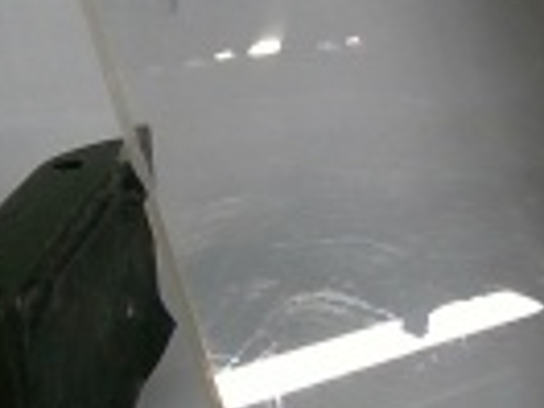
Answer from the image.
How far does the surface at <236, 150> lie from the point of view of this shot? Approximately 0.134 metres
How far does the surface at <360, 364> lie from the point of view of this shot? Approximately 0.131 metres
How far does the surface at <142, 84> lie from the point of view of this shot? Approximately 0.132 metres
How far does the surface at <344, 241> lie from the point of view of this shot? Approximately 0.136 metres
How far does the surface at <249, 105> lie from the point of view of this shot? Approximately 0.137 metres
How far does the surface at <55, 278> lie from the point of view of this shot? Approximately 0.076 metres
